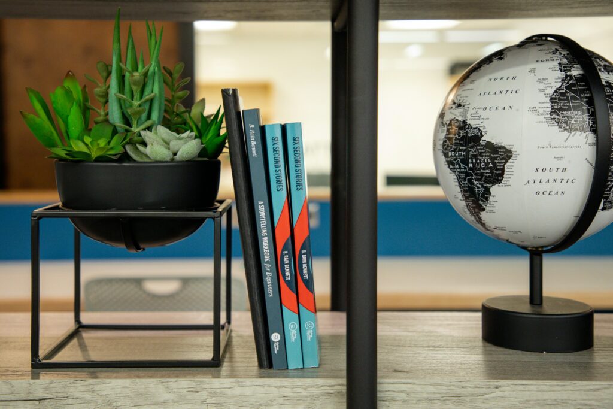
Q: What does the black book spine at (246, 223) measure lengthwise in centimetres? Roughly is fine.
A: 26
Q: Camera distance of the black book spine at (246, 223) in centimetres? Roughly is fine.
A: 84
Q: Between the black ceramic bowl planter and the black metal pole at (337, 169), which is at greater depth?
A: black metal pole
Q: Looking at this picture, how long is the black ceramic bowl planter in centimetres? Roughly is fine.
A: 15
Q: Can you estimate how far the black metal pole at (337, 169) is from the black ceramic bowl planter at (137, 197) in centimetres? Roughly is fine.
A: 29
